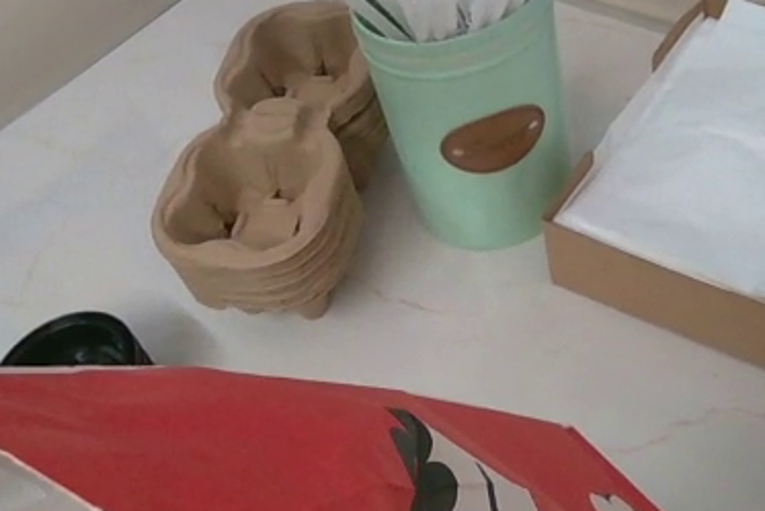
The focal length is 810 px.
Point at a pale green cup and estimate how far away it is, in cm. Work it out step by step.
Pixel: (485, 181)
Edge pixels: (395, 139), (562, 110)
Size in pixels = √((562 - 395)² + (139 - 110)²) = 169 px
Real size ≈ 9.4 cm
Distance = focal length × real size / size in pixels = 810 × 9.4 / 169 = 45.1 cm
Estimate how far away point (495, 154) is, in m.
0.439
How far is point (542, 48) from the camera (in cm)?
40.7
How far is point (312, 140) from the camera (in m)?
0.475
